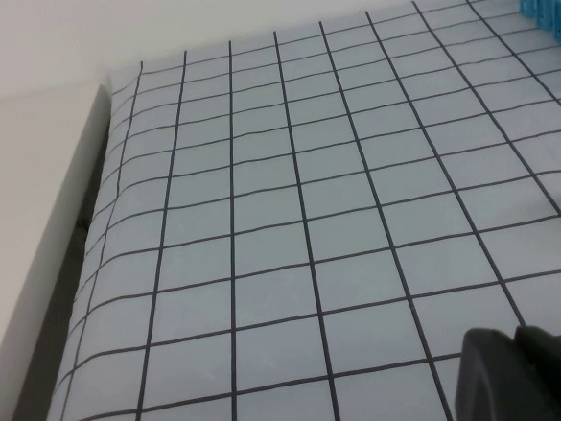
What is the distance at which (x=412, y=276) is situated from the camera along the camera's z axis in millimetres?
316

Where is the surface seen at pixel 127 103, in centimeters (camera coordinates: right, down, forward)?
(-14.5, -10.2, 55.9)

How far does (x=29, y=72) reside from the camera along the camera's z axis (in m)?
0.62

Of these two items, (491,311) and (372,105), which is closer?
(491,311)

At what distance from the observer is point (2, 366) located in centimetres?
34.5

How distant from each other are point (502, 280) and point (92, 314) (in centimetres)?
23.0

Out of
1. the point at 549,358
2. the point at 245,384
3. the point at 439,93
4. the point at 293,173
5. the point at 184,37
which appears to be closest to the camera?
the point at 549,358

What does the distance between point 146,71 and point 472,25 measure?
31.9 centimetres

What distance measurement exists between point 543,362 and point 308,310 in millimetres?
218

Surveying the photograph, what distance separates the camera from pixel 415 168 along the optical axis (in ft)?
1.28

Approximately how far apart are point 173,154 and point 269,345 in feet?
0.71

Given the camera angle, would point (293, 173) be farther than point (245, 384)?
Yes

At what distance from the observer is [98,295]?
0.35m

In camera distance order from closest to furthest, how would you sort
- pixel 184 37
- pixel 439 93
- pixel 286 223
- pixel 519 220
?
pixel 519 220
pixel 286 223
pixel 439 93
pixel 184 37

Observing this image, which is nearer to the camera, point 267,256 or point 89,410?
point 89,410

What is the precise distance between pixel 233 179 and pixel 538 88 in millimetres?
236

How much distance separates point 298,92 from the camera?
50.4 cm

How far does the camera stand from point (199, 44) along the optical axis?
0.62 metres

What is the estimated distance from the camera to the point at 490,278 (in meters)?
0.30

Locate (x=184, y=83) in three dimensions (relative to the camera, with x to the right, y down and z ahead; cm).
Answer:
(-9.1, -12.1, 56.2)

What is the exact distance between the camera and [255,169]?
16.78 inches

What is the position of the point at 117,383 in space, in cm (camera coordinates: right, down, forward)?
(-8.3, 8.8, 29.7)
